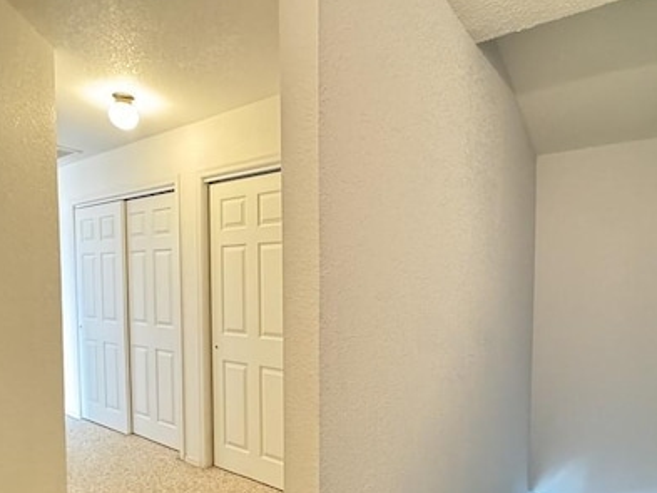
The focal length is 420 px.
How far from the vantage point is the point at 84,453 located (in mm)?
2985

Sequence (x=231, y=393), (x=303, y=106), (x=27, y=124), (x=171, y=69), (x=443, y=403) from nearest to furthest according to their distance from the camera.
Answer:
(x=303, y=106) < (x=443, y=403) < (x=27, y=124) < (x=171, y=69) < (x=231, y=393)

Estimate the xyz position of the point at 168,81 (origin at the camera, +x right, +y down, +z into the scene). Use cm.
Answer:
(-83, -83, 234)

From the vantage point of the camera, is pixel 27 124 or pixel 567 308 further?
pixel 567 308

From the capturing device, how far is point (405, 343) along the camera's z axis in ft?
3.51

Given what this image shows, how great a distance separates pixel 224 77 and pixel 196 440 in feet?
7.47

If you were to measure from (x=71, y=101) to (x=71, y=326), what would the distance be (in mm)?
2163

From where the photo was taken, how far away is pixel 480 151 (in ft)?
5.18

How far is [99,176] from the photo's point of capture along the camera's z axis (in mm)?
3589

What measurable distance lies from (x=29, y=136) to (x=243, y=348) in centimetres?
155

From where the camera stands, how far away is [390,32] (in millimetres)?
1049

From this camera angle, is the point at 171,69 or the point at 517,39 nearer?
the point at 517,39

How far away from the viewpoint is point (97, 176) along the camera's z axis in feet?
11.8

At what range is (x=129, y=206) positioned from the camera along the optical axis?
3424 millimetres

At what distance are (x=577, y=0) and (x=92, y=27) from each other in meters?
1.79

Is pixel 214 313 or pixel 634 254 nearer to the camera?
pixel 634 254

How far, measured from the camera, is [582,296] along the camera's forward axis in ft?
7.74

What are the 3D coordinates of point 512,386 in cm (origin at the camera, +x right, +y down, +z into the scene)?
(95, 74, 206)

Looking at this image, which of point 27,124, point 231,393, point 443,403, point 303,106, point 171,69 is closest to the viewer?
point 303,106

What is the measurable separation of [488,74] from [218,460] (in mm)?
2728

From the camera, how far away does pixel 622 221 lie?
229 centimetres

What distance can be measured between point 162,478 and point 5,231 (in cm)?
186

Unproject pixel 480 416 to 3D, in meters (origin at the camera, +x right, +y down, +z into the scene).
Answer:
(0.62, 0.70, 1.60)
